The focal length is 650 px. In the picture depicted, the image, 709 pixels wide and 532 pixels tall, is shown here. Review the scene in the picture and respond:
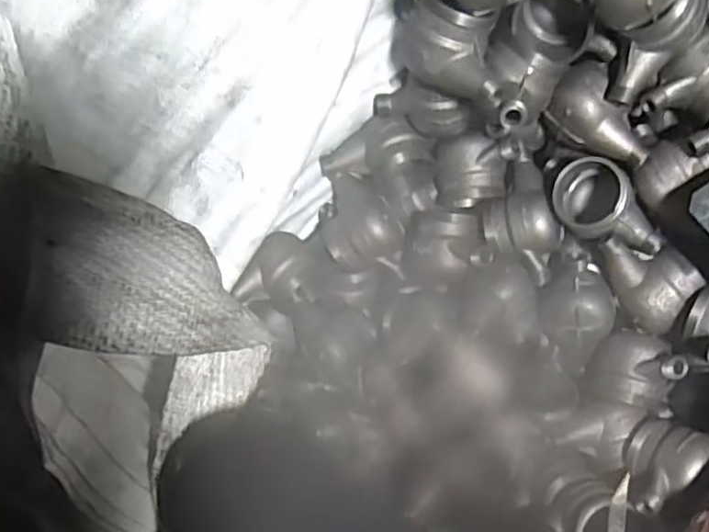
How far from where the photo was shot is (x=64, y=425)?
0.430 meters

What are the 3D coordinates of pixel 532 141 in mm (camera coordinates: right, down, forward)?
(206, -139, 747)

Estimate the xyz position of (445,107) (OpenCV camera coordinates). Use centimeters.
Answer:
(10.2, -16.6, 71.9)

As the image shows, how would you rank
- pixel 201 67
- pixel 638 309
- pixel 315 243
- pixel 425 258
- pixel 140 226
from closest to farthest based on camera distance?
pixel 140 226 < pixel 201 67 < pixel 638 309 < pixel 425 258 < pixel 315 243

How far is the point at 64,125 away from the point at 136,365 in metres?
0.201

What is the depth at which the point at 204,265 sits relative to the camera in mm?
399

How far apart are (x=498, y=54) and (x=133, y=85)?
34.0 centimetres

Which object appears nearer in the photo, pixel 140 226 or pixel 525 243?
pixel 140 226

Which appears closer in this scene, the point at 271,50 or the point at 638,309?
the point at 271,50

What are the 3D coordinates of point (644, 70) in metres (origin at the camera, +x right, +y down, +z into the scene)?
(0.284, -0.187, 0.636)

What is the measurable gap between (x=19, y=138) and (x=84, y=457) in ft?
0.700

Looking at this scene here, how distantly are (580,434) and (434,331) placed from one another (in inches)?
7.94

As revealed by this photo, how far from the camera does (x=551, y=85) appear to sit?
2.175ft

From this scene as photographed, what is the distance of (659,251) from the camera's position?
691 mm

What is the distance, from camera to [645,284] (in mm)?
677

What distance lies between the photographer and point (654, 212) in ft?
2.347

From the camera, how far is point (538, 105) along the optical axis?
2.199 ft

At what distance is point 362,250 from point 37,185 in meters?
0.465

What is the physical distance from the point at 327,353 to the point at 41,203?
0.471 metres

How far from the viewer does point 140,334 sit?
37.5cm

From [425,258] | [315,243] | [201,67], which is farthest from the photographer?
[315,243]

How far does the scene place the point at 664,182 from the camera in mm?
678
